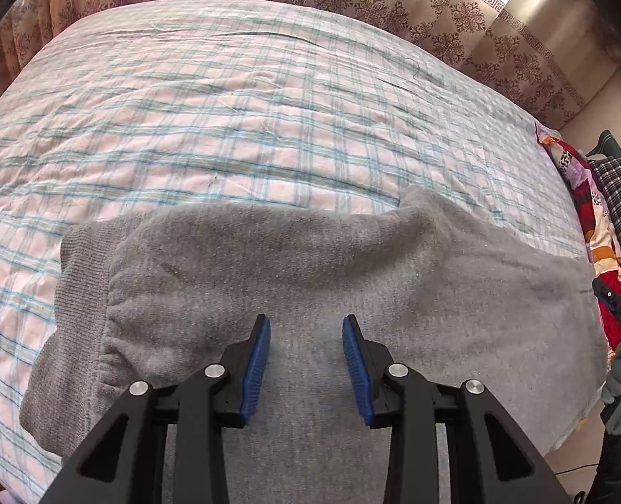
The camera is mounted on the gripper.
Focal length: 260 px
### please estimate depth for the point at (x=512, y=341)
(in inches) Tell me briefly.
The estimated depth of the point at (x=512, y=341) from the camera is 6.9 inches.

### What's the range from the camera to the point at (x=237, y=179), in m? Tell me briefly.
In camera coordinates, the point at (x=237, y=179) has a depth of 0.187 metres.

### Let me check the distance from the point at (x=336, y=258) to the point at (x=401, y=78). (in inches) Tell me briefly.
A string stretched from the point at (x=336, y=258) to the point at (x=401, y=78) would measure 15.1 inches.

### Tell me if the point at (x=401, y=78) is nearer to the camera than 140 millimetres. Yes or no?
no

